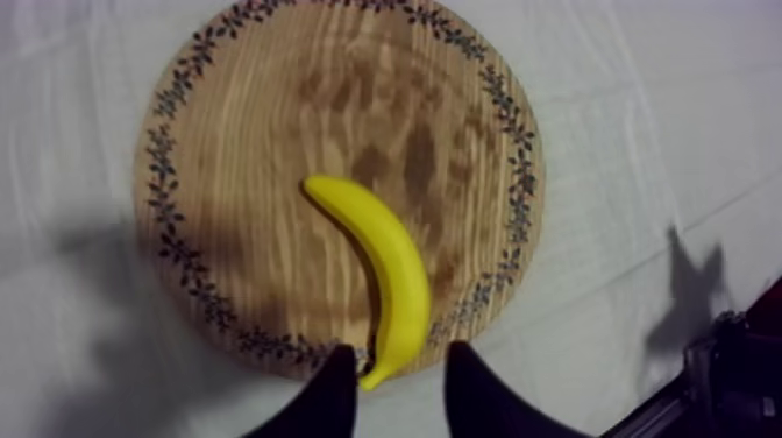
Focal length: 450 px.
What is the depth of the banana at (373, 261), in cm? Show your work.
True span ~ 14.6 cm
Opposite edges: (350, 180), (403, 366)
Span in the image = sqrt((403 - 350)**2 + (366 - 180)**2) = 193 px
Distance from the camera = focal length * true span / span in the image = 450 * 14.6 / 193 = 34.0 cm
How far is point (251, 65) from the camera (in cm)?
33.6
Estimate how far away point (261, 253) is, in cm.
33.2
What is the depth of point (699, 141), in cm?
44.2
